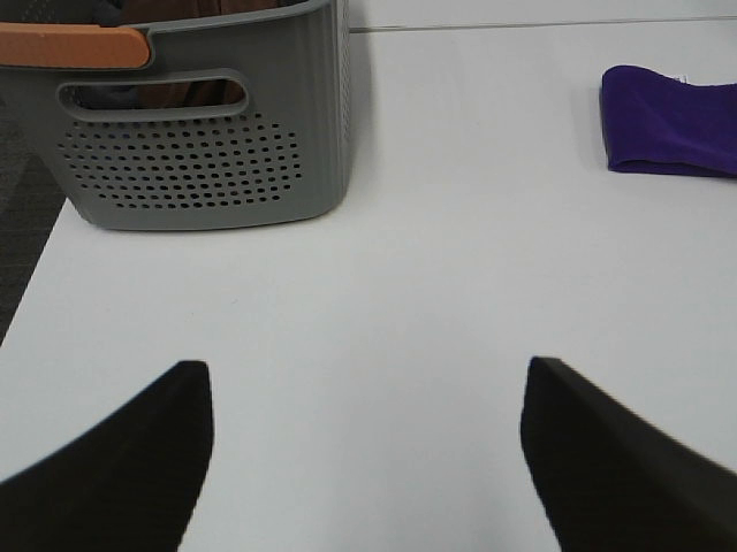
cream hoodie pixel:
not in this picture
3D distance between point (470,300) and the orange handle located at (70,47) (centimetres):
30.6
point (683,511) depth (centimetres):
6.7
